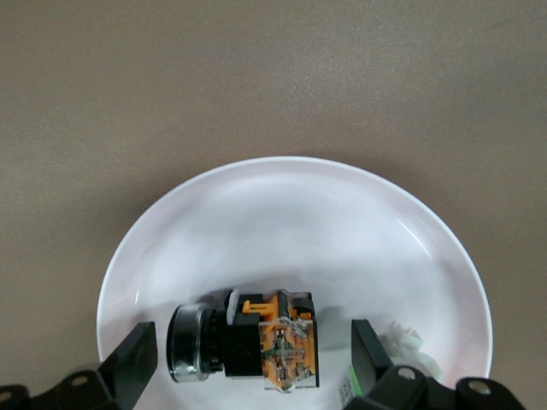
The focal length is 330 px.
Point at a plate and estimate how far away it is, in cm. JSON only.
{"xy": [323, 228], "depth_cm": 15.7}
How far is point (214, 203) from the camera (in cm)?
15.4
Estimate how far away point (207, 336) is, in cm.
14.7
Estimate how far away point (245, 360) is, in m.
0.144
